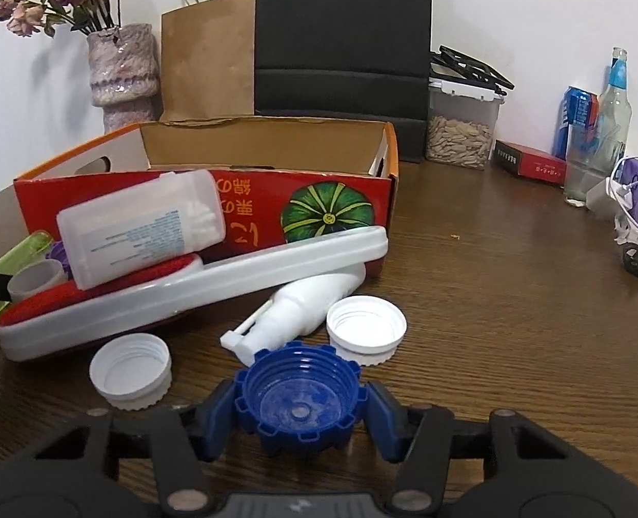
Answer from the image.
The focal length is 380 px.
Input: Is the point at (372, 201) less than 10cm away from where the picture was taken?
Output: No.
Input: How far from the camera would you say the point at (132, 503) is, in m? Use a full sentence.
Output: The camera is separated from the point at (132, 503) by 0.047m.
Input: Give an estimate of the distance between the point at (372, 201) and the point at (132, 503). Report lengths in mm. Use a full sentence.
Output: Between the point at (372, 201) and the point at (132, 503), the distance is 205mm.
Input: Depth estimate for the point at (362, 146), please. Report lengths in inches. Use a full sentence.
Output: The point at (362, 146) has a depth from the camera of 16.9in.
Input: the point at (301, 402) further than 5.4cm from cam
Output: Yes.
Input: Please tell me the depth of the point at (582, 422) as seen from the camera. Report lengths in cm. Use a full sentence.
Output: The camera is separated from the point at (582, 422) by 14.7cm.
